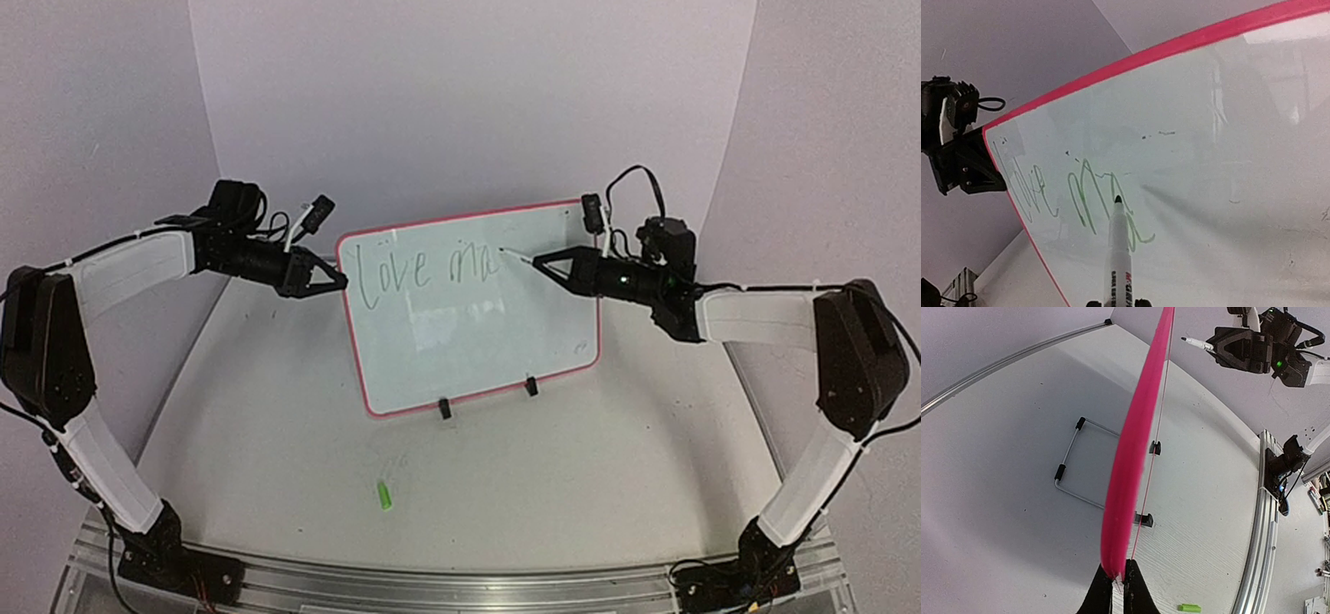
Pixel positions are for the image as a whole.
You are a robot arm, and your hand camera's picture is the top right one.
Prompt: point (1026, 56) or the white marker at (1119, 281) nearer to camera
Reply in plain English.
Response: For point (1026, 56) versus the white marker at (1119, 281), closer to the camera is the white marker at (1119, 281).

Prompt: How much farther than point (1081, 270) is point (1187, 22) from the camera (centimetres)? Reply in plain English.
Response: Relative to point (1081, 270), point (1187, 22) is further back by 29.1 cm.

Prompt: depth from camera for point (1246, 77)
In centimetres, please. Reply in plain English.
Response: The depth at point (1246, 77) is 9.4 cm.

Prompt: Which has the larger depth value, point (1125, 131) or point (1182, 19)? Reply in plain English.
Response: Of point (1125, 131) and point (1182, 19), the one farther from the camera is point (1182, 19).

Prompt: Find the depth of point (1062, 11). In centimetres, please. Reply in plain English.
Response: From the lens, point (1062, 11) is about 72.7 cm away.

